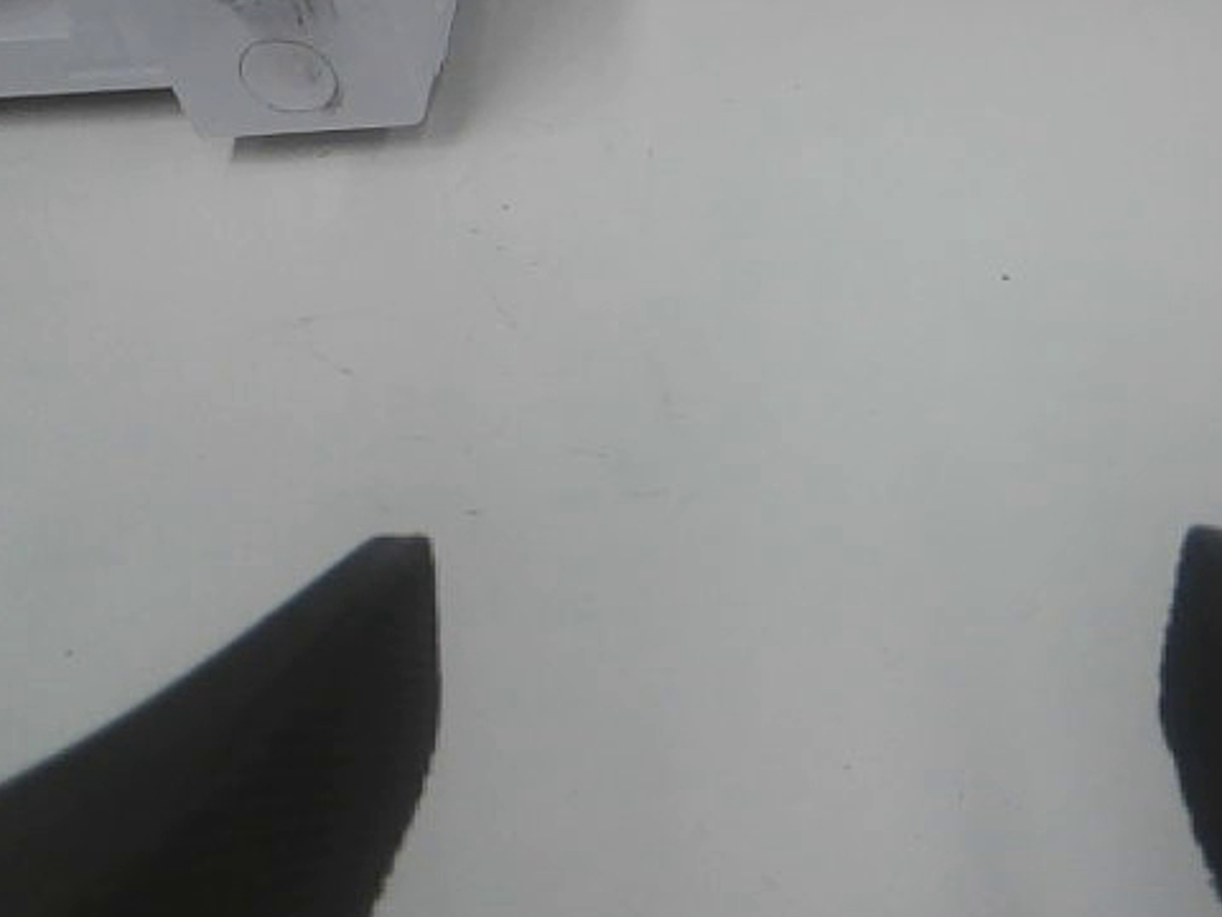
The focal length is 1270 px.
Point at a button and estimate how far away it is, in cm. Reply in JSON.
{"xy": [288, 75], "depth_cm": 49.8}
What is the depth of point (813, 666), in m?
0.376
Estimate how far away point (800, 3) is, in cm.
59.6
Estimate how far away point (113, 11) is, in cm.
47.6
